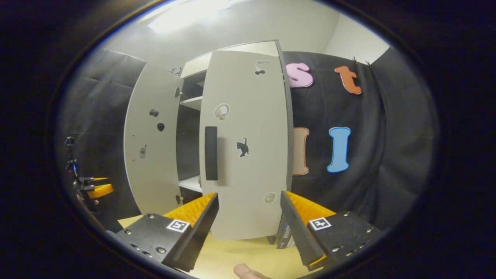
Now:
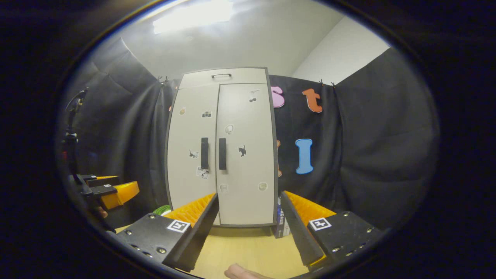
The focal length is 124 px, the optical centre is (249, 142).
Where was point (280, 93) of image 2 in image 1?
[307, 70]
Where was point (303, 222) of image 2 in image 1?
on the gripper
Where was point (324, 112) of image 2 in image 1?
[364, 94]
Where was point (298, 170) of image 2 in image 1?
[330, 168]
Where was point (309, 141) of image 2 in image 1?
[346, 130]
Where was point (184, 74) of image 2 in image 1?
[186, 62]
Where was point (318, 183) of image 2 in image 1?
[351, 184]
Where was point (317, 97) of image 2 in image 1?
[354, 75]
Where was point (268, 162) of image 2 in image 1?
[278, 164]
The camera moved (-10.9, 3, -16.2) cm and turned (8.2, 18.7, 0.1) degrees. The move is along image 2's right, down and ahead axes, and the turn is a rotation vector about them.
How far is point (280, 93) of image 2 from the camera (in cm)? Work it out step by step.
In image 1: (307, 70)
Lens distortion: too large to triangulate
Estimated depth ≈ 95.3 cm
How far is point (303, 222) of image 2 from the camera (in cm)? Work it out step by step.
In image 1: it moves with the camera, so can't triangulate
Estimated depth ≈ 7.5 cm
